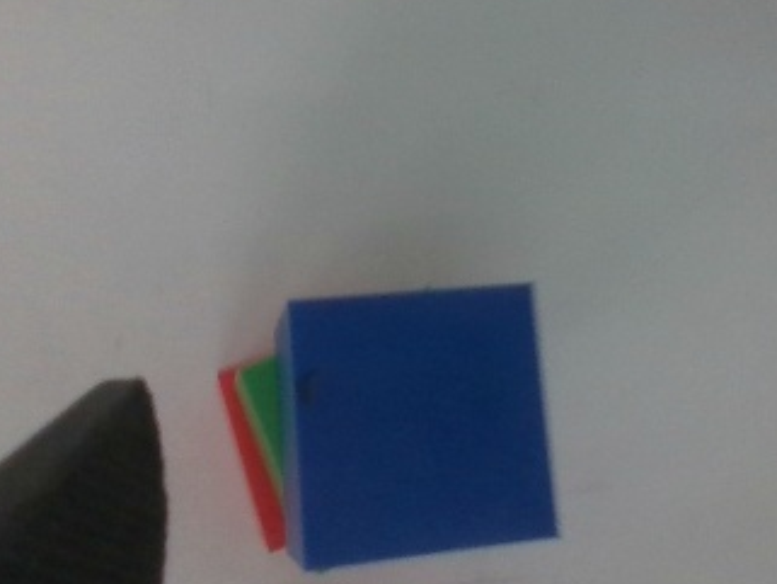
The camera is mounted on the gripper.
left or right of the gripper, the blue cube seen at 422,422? left
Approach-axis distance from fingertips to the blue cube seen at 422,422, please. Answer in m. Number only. 0.085
